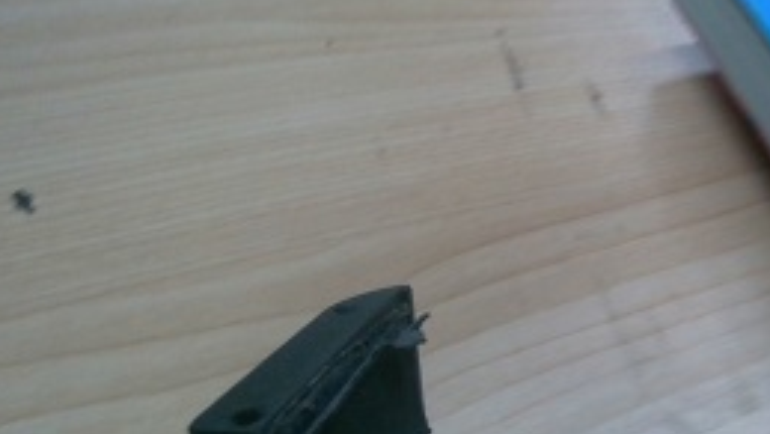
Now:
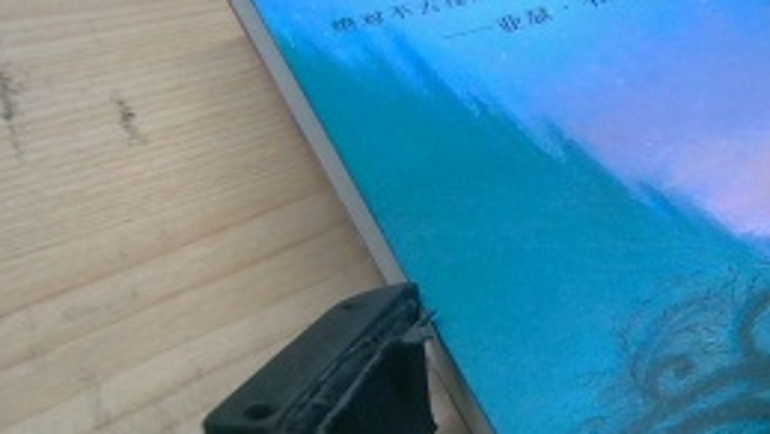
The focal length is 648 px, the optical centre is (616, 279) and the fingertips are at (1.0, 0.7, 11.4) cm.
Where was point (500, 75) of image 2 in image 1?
out of view
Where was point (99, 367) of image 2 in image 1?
[605, 276]
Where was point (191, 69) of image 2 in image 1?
[635, 68]
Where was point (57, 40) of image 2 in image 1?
[542, 35]
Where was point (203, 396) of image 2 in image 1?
[679, 311]
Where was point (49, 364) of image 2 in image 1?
[570, 268]
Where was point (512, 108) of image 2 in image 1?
out of view
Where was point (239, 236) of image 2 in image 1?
[688, 198]
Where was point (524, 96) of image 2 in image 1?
out of view
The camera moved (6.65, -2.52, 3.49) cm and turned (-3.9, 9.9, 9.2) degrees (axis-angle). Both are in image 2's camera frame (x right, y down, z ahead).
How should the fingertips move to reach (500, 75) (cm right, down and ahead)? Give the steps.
In image 1: out of view, so can't triangulate
Depth by eye ≈ 11.8 cm
Right of the camera = (x - centre x) × depth / focal length = (500 - 616) × 11.8 / 648 = -2.1 cm
Down from the camera = (y - centre y) × depth / focal length = (75 - 279) × 11.8 / 648 = -3.7 cm
Offset = (right, down, depth) - fingertips = (-2.1, -3.7, 11.8) - (1.0, 0.7, 11.4) = (-3.1, -4.4, 0.4) cm
Between the fingers? no
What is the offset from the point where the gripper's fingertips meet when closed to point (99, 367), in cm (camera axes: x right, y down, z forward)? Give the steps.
In image 1: (605, 276)
Lens distortion: small
With the camera's turn undone = (605, 276) rotated by (3.9, -9.9, -9.2) degrees = (488, 242)
Parallax in x = 488 - 99 = 389 px
Pixels from centre = 488 - 616 = -128 px
Depth = (focal length × move right - pixels from centre × move ahead) / parallax = (648 × 6.65 - (-128) × 3.49) / 389 = (4309.2 - (-446.72)) / 389 = 4755.92 / 389 = 12.2 cm
Right of the camera ≈ -9.9 cm
Down from the camera ≈ 1.7 cm
Offset = (right, down, depth) - fingertips = (-9.9, 1.7, 12.2) - (1.0, 0.7, 11.4) = (-10.9, 1.0, 0.8) cm
Between the fingers? no
